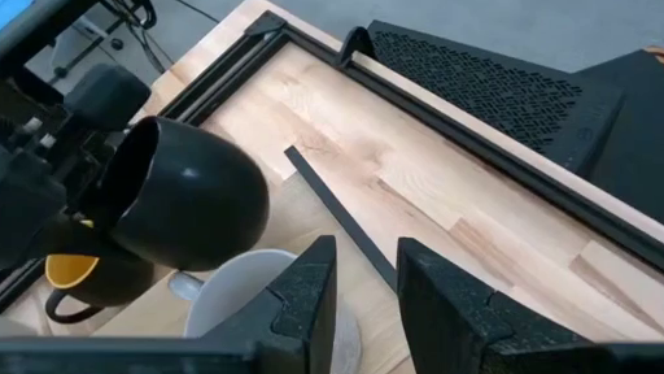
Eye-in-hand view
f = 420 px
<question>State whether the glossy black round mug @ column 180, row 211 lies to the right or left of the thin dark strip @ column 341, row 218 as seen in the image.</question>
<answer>Left</answer>
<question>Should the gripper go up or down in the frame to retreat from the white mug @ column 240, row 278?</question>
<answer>Up</answer>
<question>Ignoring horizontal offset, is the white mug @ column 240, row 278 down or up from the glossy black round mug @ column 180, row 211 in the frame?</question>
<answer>Down</answer>
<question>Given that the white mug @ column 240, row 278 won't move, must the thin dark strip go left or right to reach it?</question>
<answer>Left</answer>
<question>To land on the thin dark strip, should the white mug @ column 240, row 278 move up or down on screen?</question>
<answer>Up</answer>
